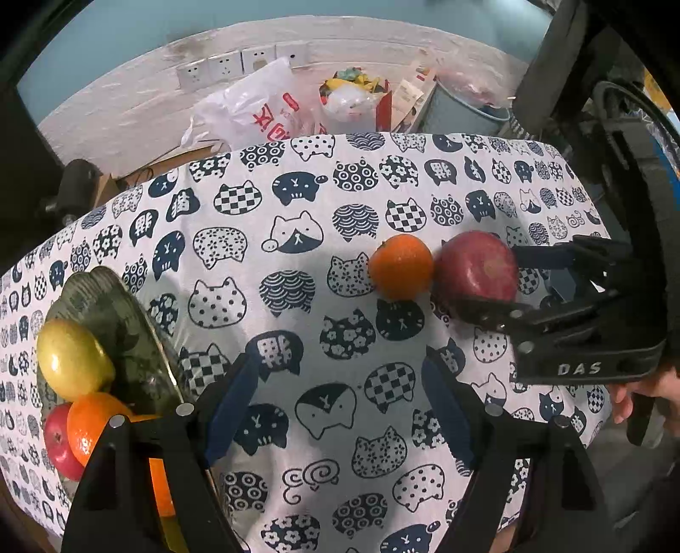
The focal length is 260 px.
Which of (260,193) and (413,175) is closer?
(260,193)

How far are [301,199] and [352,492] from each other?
0.230 metres

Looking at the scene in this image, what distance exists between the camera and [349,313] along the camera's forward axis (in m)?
0.190

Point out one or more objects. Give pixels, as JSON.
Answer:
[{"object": "glass bowl", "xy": [140, 315]}, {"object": "yellow-green apple", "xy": [72, 357]}, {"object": "small red apple", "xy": [60, 443]}]

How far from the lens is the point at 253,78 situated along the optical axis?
443mm

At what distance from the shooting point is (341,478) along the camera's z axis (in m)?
0.143

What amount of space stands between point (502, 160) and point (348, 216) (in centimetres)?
23.4

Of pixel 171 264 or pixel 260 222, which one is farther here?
pixel 260 222

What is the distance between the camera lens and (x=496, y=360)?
0.194m

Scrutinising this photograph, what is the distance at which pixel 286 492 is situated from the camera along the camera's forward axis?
13.0cm

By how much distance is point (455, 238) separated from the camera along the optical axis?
0.559 feet

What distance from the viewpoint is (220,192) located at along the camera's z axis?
0.195 meters

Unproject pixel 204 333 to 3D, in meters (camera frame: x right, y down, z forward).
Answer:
(-0.088, 0.030, 0.154)

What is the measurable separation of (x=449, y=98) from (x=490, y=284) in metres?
0.626

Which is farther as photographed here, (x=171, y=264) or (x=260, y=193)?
(x=260, y=193)

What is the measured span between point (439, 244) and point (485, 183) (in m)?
0.112

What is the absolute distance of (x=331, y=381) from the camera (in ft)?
0.556

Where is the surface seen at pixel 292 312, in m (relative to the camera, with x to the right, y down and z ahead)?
(-0.032, 0.018, 0.180)
